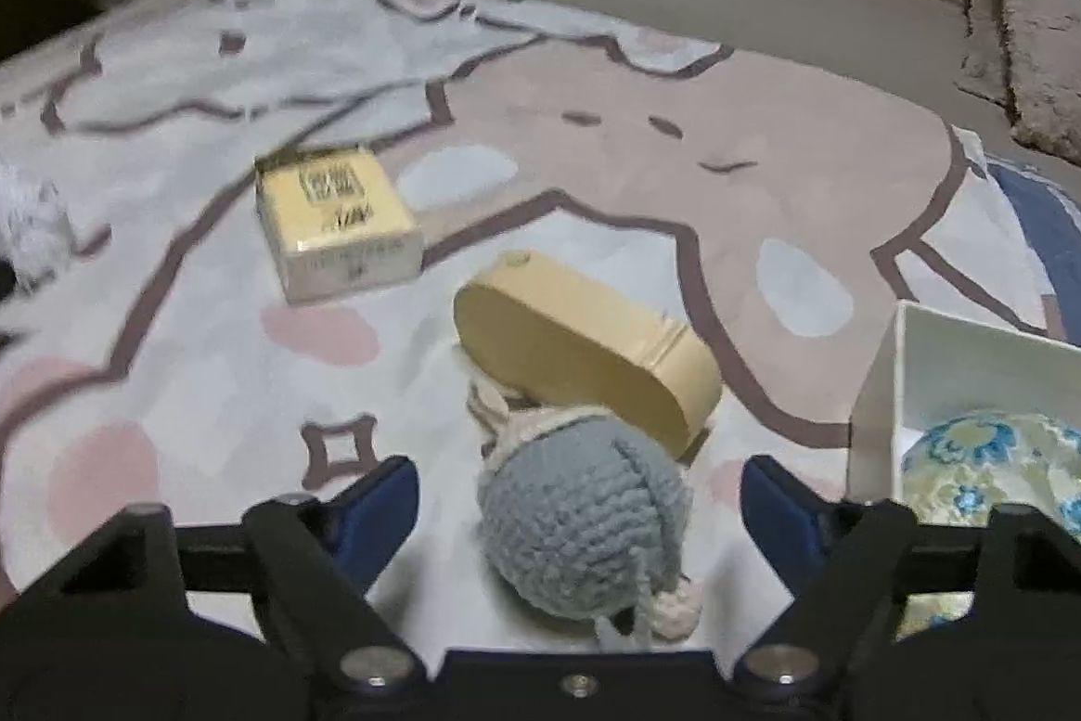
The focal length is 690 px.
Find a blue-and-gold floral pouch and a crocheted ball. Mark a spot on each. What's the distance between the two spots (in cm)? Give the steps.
Blue-and-gold floral pouch: at (975, 462), depth ≈ 17.4 cm
Crocheted ball: at (588, 508), depth ≈ 14.7 cm
Offset in the image plane ≈ 11.2 cm
Depth offset = 17.4 - 14.7 = 2.7 cm
Straight-line distance = √(offset in the image plane² + depth offset²) = √(11.2² + 2.7²) = 11.5 cm
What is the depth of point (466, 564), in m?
0.17
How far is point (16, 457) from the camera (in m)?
0.16
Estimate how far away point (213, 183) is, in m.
0.29
